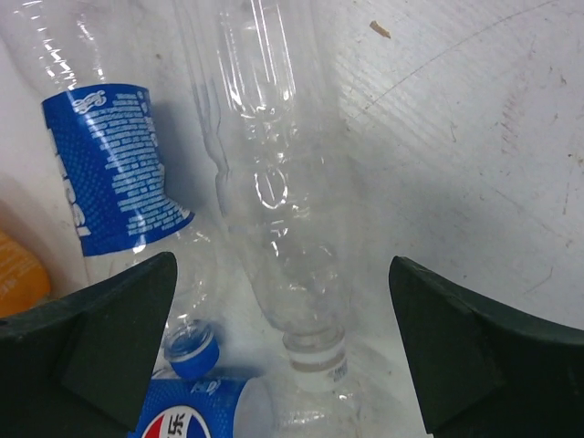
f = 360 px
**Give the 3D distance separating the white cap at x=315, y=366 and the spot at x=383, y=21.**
17.6 cm

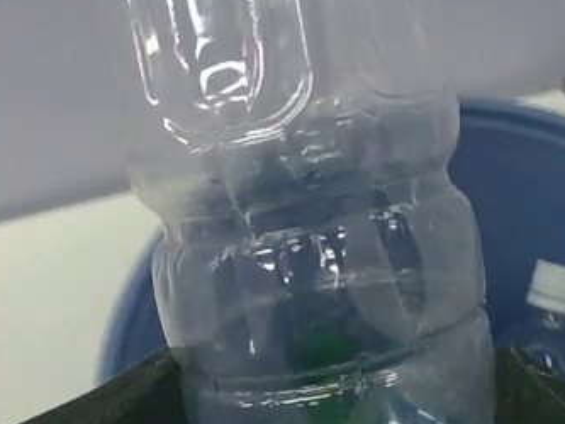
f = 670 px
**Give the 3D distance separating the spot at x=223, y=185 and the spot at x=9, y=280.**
52.9 cm

